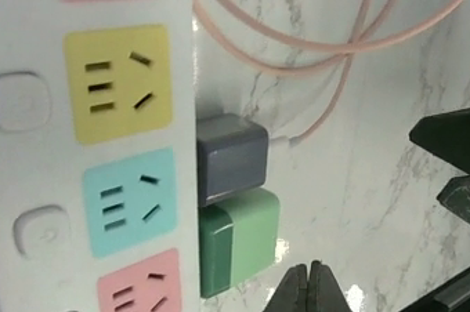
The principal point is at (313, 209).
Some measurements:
### Give me the signed offset of the yellow outlet from the camera along each of the axes x right, y down, z forward, in centimeters.
(-5.9, -4.3, 16.5)

### Compute the position of the socket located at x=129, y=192 relative to the camera in centimeters. Axis convention: x right, y down, z forward.
(-6.3, -0.6, 18.5)

